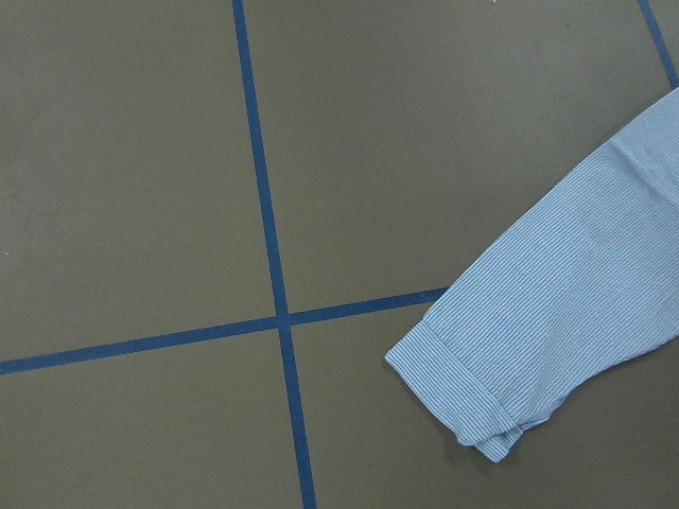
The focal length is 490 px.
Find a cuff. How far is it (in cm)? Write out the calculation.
Pixel: (453, 395)
Edges: (401, 339), (508, 453)
Size in pixels = sqrt((508 - 401)^2 + (453 - 339)^2) = 156 px
True size ≈ 11.6 cm
Distance from the camera = focal length * true size / size in pixels = 490 * 11.6 / 156 = 36.4 cm
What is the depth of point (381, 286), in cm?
41.0
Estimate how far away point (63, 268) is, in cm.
40.5
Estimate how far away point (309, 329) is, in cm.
39.9
